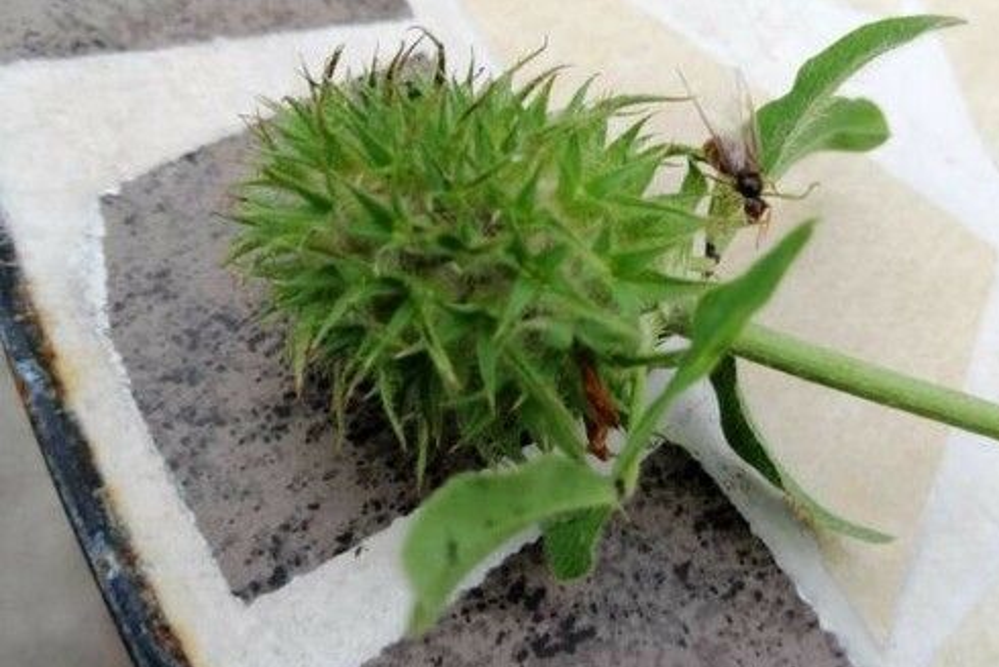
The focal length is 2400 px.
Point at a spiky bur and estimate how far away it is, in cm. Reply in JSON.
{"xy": [467, 251], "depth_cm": 15.1}
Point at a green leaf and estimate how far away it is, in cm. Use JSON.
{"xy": [712, 339], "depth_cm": 14.3}
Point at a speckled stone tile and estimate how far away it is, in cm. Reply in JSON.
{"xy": [235, 386], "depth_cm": 17.5}
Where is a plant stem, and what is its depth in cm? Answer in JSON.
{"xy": [975, 415], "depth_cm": 16.3}
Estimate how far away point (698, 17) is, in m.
0.203
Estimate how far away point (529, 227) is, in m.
0.152
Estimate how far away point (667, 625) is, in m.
0.171
